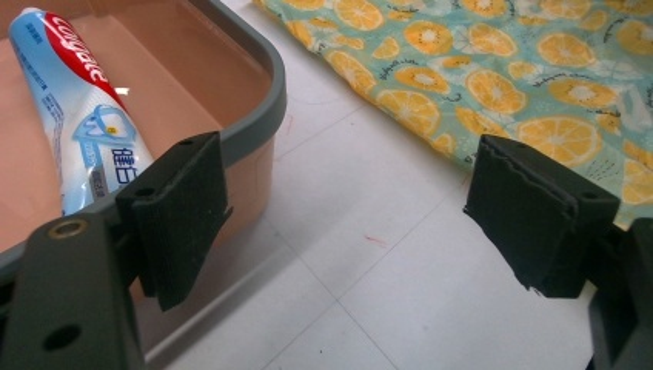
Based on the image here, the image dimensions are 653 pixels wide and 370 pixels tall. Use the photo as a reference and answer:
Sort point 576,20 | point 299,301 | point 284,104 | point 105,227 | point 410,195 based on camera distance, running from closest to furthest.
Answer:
point 105,227 < point 284,104 < point 299,301 < point 410,195 < point 576,20

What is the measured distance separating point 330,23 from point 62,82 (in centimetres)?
19.9

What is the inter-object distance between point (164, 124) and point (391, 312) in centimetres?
18.6

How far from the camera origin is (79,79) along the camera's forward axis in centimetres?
19.4

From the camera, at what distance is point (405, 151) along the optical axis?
0.754 ft

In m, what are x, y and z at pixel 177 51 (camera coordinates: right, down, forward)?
(-0.098, -0.088, 0.220)

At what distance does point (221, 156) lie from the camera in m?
0.101

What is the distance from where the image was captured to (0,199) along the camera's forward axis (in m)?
0.185

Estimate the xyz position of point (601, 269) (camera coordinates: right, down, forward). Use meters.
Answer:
(0.058, 0.018, 0.070)

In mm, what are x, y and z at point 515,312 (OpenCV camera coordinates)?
(100, 67, 176)

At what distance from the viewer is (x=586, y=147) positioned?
0.224 m

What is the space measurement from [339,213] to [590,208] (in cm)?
13.9

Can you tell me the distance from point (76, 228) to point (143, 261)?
15 millimetres

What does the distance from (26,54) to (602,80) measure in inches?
16.46

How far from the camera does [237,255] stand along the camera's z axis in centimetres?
17.7

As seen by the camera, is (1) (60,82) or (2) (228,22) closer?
(2) (228,22)

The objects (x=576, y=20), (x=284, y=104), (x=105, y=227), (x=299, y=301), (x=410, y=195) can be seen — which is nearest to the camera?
(x=105, y=227)

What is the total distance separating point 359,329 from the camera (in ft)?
0.538

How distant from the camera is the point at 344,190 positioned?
0.683 feet

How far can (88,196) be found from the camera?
156 millimetres

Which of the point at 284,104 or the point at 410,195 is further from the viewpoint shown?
the point at 410,195

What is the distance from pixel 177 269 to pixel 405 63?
249mm

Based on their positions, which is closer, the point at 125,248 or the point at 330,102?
the point at 125,248
